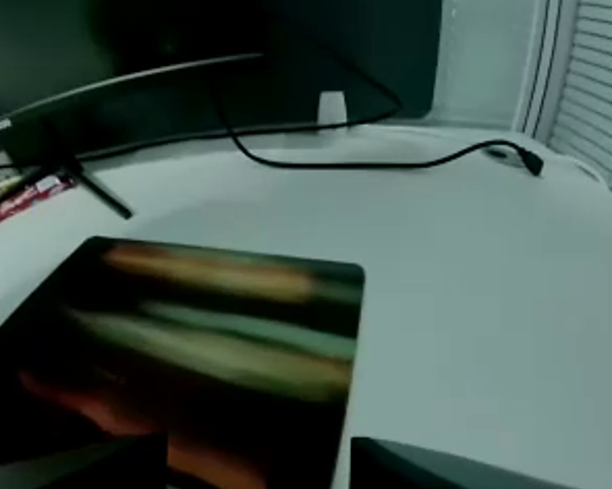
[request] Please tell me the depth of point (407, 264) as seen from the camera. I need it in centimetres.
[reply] ~22.2 centimetres
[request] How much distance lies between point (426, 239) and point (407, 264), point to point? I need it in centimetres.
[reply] ~3.7 centimetres
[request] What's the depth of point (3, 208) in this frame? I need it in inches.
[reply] ~12.2 inches
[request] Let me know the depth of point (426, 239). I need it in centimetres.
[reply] ~24.5 centimetres
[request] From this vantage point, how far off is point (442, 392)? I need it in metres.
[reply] ~0.143 metres
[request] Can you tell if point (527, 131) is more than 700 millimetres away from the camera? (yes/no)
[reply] no
